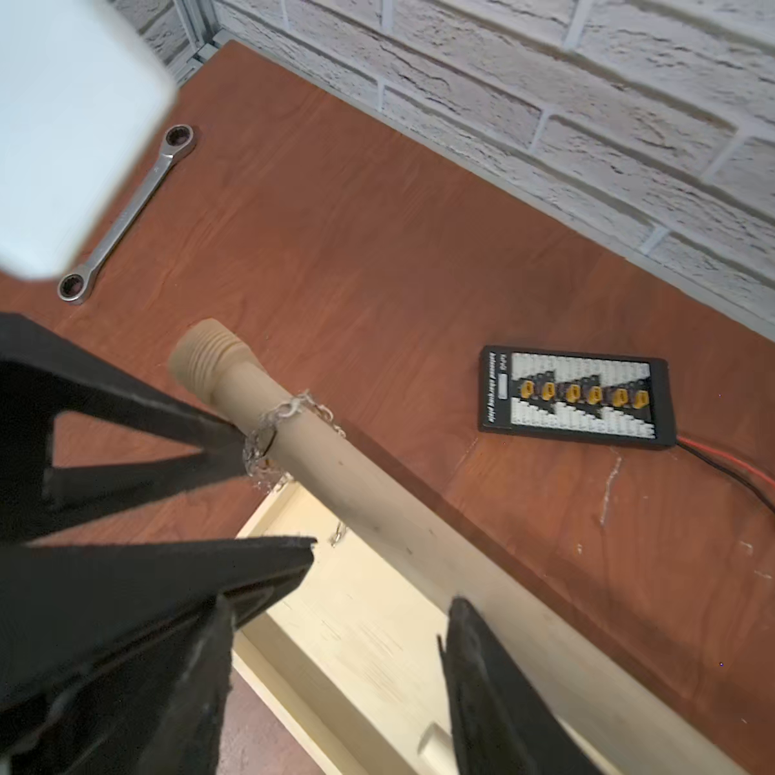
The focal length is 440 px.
(1) how far away is the black charging board at (549, 394) from the camera in this shot
Tell me briefly.
Solution: About 34.9 cm from the camera.
(2) Width of the black charging board at (549, 394) please. Tell me briefly.
Solution: 6.9 cm or so.
(3) What is the true length of the black charging board at (549, 394), not its size in pixels? Tell me briefly.
Solution: 14.5 cm.
(4) i need the depth for the wrench at (75, 286)
Tell me briefly.
Solution: 44.2 cm or so.
